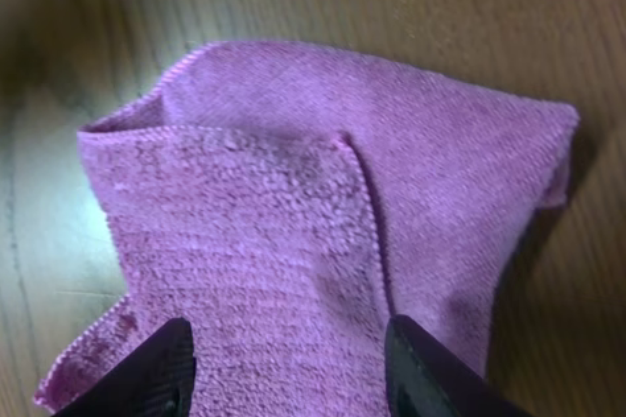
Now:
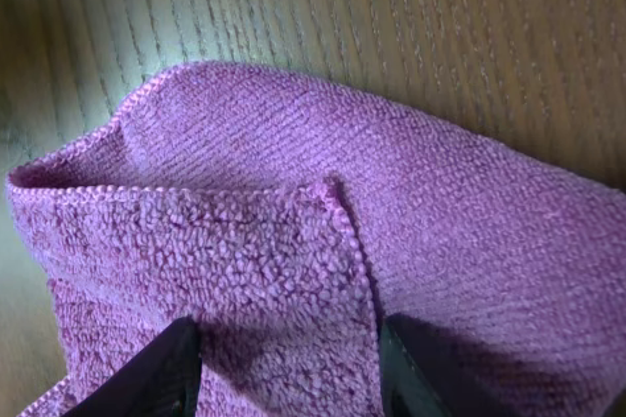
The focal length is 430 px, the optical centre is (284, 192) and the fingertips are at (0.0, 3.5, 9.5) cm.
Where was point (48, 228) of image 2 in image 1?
[127, 162]
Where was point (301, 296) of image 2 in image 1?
[318, 200]
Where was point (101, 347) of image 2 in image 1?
[156, 267]
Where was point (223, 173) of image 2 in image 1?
[244, 121]
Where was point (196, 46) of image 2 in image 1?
[228, 21]
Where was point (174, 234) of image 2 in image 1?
[227, 154]
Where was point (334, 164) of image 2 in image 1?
[326, 103]
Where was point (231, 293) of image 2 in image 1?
[266, 197]
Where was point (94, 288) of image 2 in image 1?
[152, 218]
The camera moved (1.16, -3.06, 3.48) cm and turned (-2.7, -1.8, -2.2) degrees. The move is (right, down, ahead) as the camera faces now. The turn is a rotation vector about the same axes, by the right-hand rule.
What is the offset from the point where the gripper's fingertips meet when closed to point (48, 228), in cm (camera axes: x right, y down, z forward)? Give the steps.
In image 1: (127, 162)
Lens distortion: small
With the camera's turn undone = (127, 162) rotated by (2.7, 1.8, 2.2) degrees = (143, 136)
Parallax in x = 143 - 48 = 95 px
Pixels from centre = 143 - 284 = -141 px
Depth = (focal length * move right - pixels from centre * move ahead) / parallax = (430 * 1.16 - (-141) * 3.48) / 95 = (498.8 - (-490.68)) / 95 = 989.48 / 95 = 10.4 cm
Right of the camera = (x - centre x) * depth / focal length = (48 - 284) * 10.4 / 430 = -5.7 cm
Down from the camera = (y - centre y) * depth / focal length = (228 - 192) * 10.4 / 430 = 0.9 cm
From the fingertips = (right, down, depth) - fingertips = (-5.7, 0.9, 10.4) - (0.0, 3.5, 9.5) = (-5.7, -2.6, 0.9) cm
Between the fingers? no
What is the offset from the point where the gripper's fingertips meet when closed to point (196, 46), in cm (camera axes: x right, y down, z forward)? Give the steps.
In image 1: (228, 21)
Lens distortion: small
With the camera's turn undone = (228, 21) rotated by (2.7, 1.8, 2.2) degrees = (248, -4)
Parallax in x = 248 - 196 = 52 px
Pixels from centre = 248 - 284 = -36 px
Depth = (focal length * move right - pixels from centre * move ahead) / parallax = (430 * 1.16 - (-36) * 3.48) / 52 = (498.8 - (-125.28)) / 52 = 624.08 / 52 = 12.0 cm
Right of the camera = (x - centre x) * depth / focal length = (196 - 284) * 12.0 / 430 = -2.5 cm
Down from the camera = (y - centre y) * depth / focal length = (46 - 192) * 12.0 / 430 = -4.1 cm
From the fingertips = (right, down, depth) - fingertips = (-2.5, -4.1, 12.0) - (0.0, 3.5, 9.5) = (-2.5, -7.6, 2.5) cm
Between the fingers? no
